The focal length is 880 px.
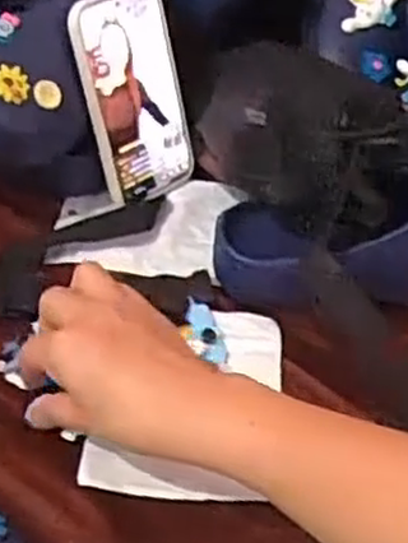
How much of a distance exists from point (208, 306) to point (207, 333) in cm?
2.5

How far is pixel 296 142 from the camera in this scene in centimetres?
62.0

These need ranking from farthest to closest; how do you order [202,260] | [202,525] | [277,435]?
[202,260] > [202,525] > [277,435]

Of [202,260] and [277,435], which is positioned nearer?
[277,435]

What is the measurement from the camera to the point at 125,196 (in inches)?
27.13

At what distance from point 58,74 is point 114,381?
261mm

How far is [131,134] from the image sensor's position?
2.215 ft

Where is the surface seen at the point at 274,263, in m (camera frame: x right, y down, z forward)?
(0.049, -0.006, 0.615)

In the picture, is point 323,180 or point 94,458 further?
point 323,180

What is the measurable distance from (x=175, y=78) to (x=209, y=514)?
344mm

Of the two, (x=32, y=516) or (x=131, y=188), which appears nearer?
(x=32, y=516)

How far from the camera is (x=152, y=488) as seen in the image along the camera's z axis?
522 mm

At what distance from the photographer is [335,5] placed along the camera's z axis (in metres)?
0.715

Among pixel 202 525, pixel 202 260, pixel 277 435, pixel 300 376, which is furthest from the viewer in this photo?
pixel 202 260

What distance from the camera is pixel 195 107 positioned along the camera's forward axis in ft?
2.406

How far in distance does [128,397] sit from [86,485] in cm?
7.7

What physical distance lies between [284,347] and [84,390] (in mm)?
193

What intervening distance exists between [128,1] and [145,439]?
1.101 feet

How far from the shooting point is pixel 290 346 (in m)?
0.633

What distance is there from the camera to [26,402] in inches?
22.12

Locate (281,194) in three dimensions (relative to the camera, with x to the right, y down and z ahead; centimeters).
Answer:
(5.5, -5.5, 62.7)

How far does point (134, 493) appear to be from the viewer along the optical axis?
0.520m

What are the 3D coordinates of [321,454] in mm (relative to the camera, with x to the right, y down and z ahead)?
(58, 90, 450)
